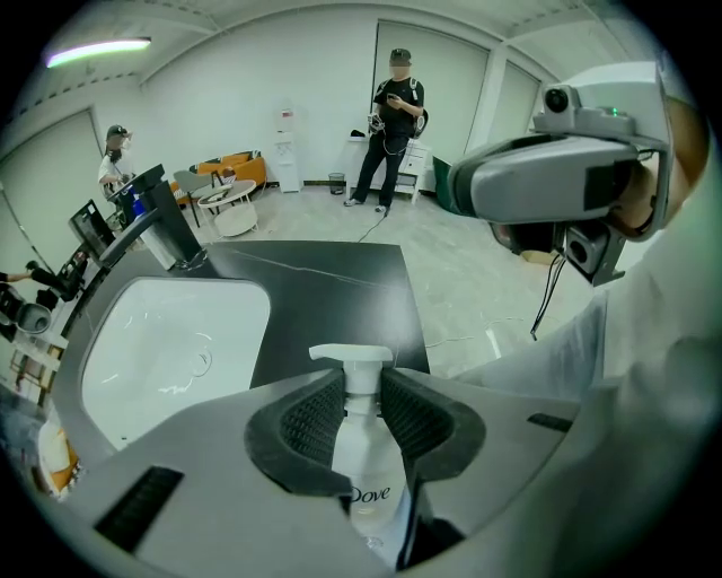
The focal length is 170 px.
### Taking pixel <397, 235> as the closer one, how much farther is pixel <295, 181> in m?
0.57

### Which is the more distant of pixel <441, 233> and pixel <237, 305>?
pixel <441, 233>

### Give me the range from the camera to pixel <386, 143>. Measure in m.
1.54

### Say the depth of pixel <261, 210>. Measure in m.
2.02

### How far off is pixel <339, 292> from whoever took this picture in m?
0.23

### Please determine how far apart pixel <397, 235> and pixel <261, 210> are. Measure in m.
1.84

